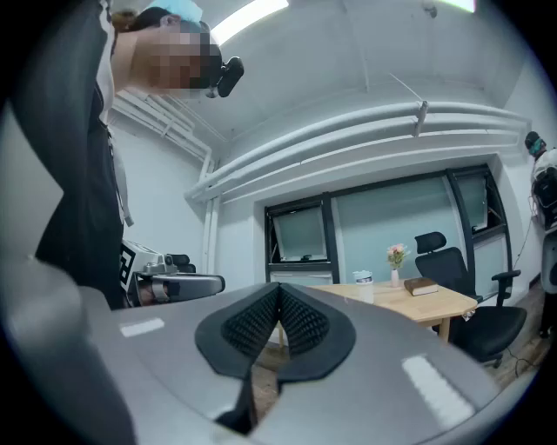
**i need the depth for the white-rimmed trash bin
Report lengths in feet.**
Not visible

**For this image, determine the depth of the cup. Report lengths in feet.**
Approximately 1.8 feet

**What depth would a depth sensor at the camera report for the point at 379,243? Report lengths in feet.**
Approximately 4.1 feet

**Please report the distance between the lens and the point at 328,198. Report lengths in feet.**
Approximately 5.1 feet

